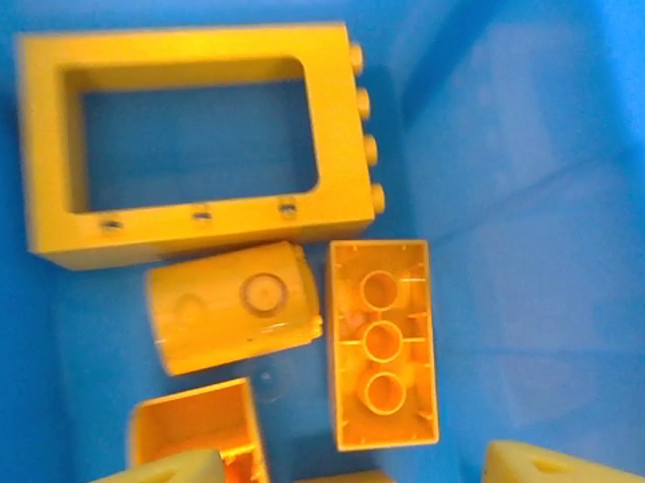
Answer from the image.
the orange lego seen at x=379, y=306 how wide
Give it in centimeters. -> Approx. 3.3 centimeters
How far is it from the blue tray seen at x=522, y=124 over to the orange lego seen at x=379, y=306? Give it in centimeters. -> Approx. 7.2 centimeters
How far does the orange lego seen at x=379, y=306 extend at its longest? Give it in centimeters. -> Approx. 6.4 centimeters
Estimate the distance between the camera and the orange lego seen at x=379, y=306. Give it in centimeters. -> Approx. 16.7 centimeters
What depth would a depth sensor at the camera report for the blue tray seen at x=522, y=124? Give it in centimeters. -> Approx. 11.9 centimeters
